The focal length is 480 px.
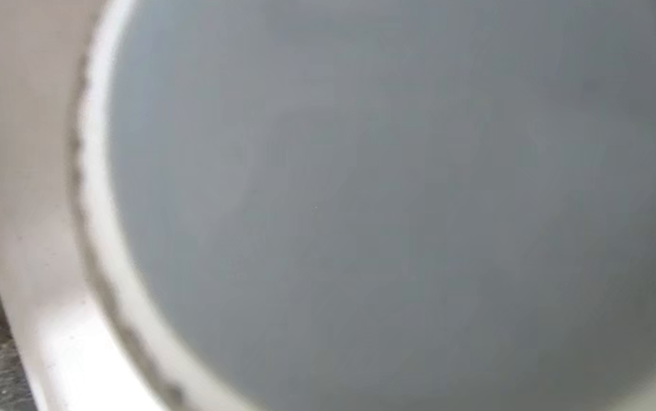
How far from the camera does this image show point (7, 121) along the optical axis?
149mm

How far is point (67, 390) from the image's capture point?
15.7 centimetres

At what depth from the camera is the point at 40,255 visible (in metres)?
0.15

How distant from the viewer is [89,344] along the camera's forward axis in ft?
0.53
